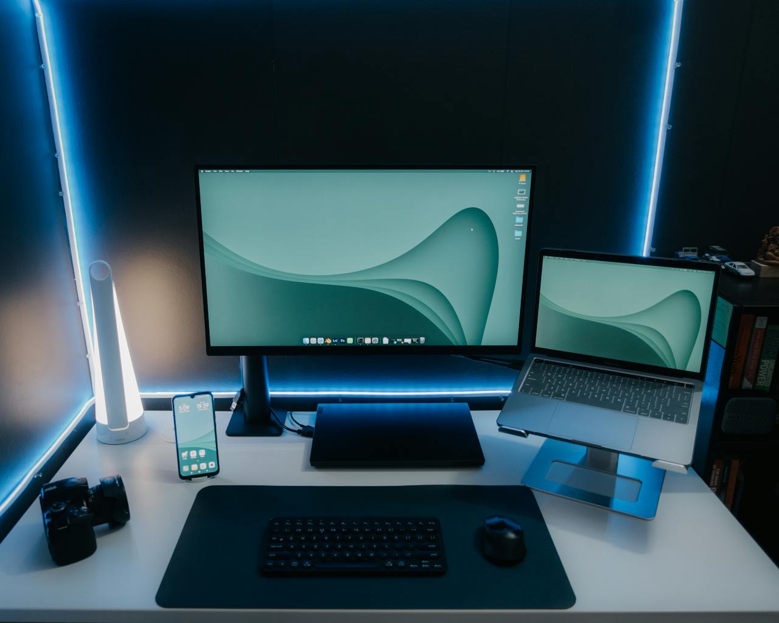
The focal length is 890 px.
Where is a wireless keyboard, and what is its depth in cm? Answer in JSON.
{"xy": [352, 546], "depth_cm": 135.8}
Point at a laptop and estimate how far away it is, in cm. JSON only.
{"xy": [616, 353], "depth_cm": 158.0}
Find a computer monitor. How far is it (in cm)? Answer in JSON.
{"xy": [361, 261], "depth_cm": 158.4}
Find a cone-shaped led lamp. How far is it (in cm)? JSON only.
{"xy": [113, 366], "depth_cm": 160.1}
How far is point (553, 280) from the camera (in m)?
1.59
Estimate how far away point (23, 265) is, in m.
1.54
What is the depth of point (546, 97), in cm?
167.3
